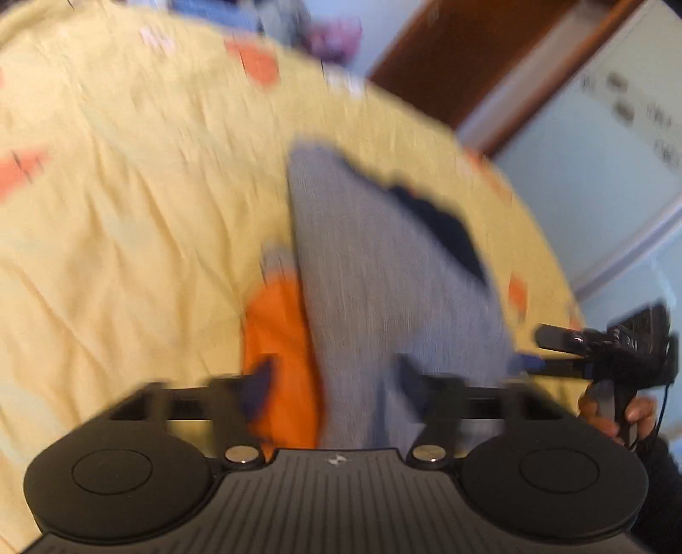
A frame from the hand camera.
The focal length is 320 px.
### Is the yellow bedsheet at pixel (127,212) in excess of 8 centimeters from the lens? Reply YES or NO. Write 'missing' for anything that's not in the picture.
YES.

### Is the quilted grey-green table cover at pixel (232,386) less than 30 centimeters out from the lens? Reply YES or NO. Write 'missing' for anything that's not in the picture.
missing

